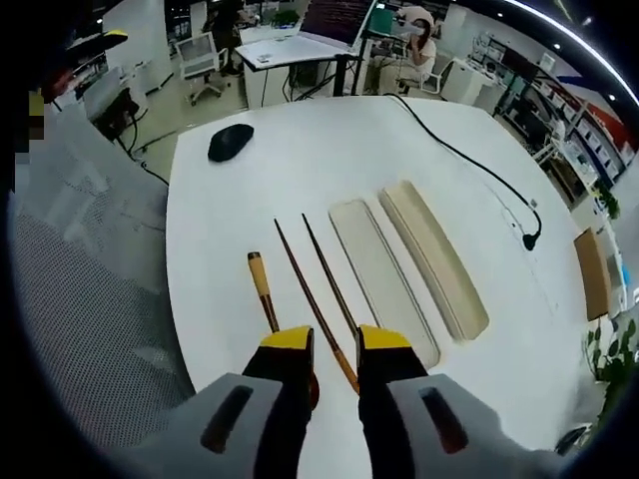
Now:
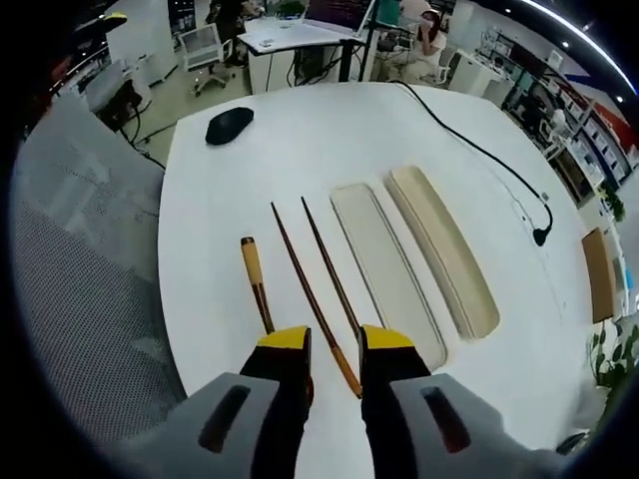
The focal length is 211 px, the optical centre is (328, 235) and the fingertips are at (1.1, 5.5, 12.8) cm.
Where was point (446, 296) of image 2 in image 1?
[437, 301]
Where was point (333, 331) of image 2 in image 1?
[334, 335]
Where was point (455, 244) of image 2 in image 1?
[445, 254]
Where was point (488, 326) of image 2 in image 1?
[478, 328]
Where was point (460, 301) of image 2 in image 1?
[450, 306]
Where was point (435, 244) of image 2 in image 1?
[426, 255]
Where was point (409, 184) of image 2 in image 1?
[402, 198]
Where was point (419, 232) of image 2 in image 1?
[412, 243]
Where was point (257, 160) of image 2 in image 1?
[258, 176]
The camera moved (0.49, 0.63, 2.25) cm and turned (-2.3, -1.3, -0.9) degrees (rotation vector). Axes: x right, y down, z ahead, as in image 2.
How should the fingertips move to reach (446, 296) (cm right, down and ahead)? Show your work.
Match in image 1: (437, 301)
Lens distortion: too large to triangulate
Estimated depth ≈ 22.1 cm
Right of the camera ≈ 14.5 cm
Down from the camera ≈ 7.6 cm
From the fingertips = (right, down, depth) - fingertips = (14.5, 7.6, 22.1) - (1.1, 5.5, 12.8) = (13.4, 2.1, 9.3) cm
Between the fingers? no
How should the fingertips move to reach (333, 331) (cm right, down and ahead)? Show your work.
Match in image 1: (334, 335)
Lens distortion: small
With the camera's turn undone = (334, 335) rotated by (2.3, 1.3, 0.9) degrees = (337, 325)
Shift in y = 325 - 331 = -6 px, too small to triangulate
Estimated depth ≈ 19.8 cm
Right of the camera ≈ 0.5 cm
Down from the camera ≈ 9.8 cm
From the fingertips = (right, down, depth) - fingertips = (0.5, 9.8, 19.8) - (1.1, 5.5, 12.8) = (-0.6, 4.3, 7.0) cm
Between the fingers? no
